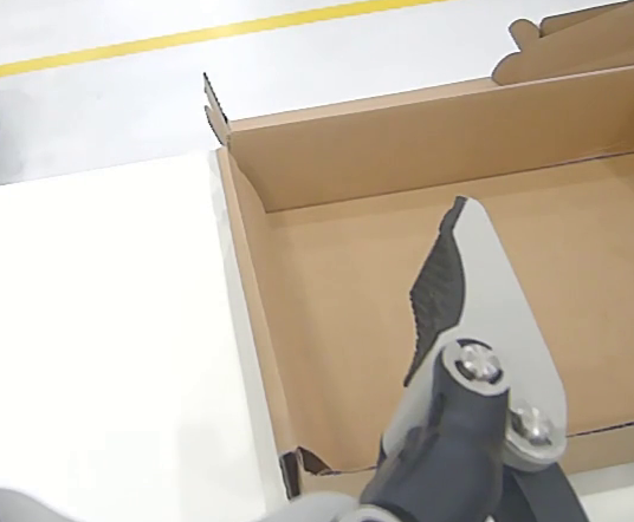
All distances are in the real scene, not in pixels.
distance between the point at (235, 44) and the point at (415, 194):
168.6 cm.
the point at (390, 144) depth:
42.1 cm.
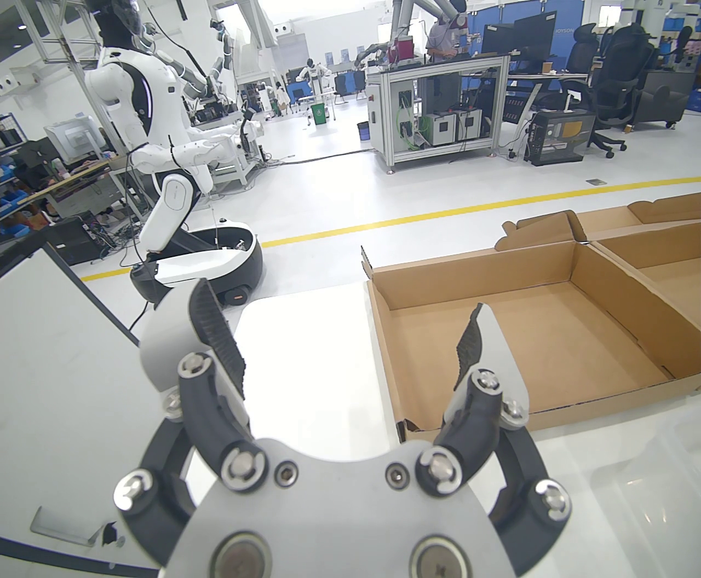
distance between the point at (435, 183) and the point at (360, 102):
429.6 cm.
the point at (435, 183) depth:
249.0 cm.
